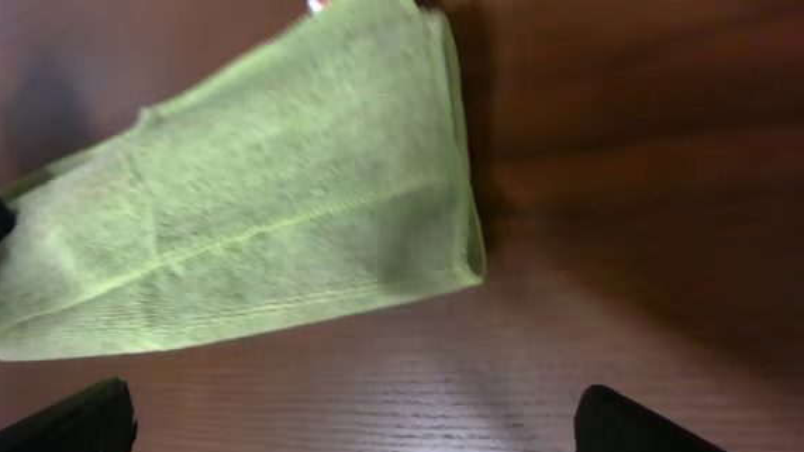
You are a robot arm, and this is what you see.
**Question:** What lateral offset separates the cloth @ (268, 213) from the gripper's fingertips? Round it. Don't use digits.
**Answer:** Left by three centimetres

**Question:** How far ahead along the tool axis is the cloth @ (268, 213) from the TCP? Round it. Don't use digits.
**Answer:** Ten centimetres

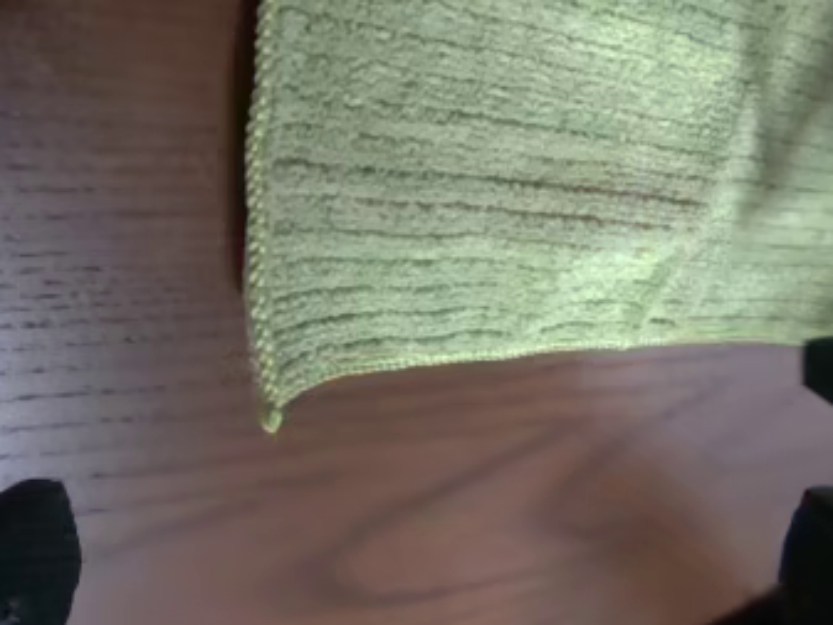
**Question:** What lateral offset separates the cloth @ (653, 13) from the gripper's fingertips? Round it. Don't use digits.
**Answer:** Right by six centimetres

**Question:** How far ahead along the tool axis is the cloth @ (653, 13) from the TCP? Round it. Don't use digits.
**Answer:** Thirteen centimetres

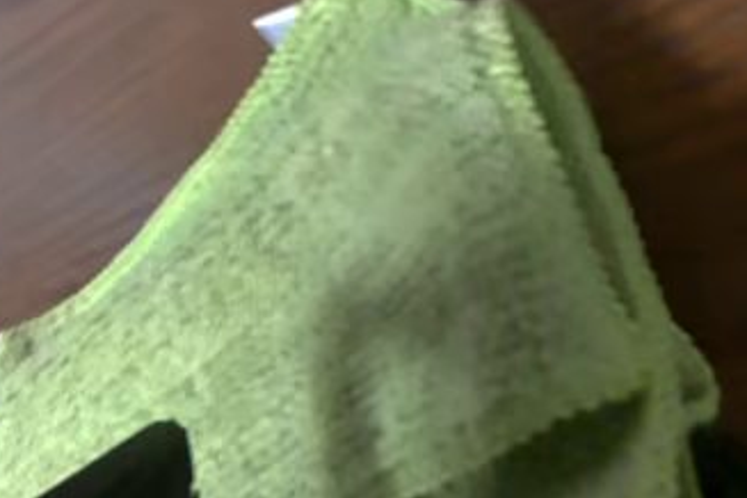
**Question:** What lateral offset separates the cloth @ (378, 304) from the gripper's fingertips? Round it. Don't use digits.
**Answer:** Left by one centimetre

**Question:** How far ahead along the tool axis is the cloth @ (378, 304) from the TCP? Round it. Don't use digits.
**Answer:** Three centimetres

